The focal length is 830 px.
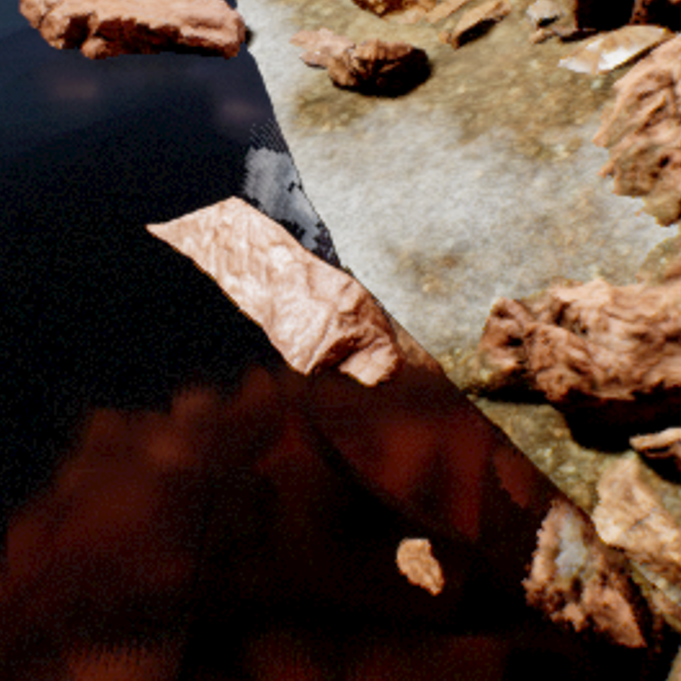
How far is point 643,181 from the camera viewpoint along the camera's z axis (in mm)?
10646

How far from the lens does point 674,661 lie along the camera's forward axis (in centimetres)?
850

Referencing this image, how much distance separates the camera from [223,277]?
11.2 m

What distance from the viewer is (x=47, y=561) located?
27.0 ft

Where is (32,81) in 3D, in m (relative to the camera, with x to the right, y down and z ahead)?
(-5.85, -4.86, 14.46)

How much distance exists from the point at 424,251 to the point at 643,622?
4915 millimetres

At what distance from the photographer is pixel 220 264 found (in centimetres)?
1126

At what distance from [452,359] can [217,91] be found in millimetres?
7317

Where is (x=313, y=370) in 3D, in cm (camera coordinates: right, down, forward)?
(-37, 28, 1029)

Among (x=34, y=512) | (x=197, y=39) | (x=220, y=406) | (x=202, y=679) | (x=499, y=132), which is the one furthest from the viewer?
(x=197, y=39)

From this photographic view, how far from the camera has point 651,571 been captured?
9.03 m

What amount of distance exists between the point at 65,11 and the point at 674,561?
545 inches

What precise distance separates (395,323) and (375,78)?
4.90 metres

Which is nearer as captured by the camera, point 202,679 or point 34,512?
point 202,679

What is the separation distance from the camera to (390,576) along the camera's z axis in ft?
28.4

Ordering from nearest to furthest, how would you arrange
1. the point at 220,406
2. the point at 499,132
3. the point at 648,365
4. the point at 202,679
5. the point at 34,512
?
the point at 202,679
the point at 34,512
the point at 648,365
the point at 220,406
the point at 499,132

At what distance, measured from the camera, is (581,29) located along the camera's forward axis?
41.6ft

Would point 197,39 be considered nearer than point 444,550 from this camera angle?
No

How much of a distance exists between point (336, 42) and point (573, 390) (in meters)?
9.10

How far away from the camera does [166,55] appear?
618 inches

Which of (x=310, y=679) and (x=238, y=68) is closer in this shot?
(x=310, y=679)

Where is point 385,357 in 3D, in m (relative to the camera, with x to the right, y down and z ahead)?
(0.49, 0.12, 10.40)

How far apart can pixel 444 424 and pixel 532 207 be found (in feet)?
10.7
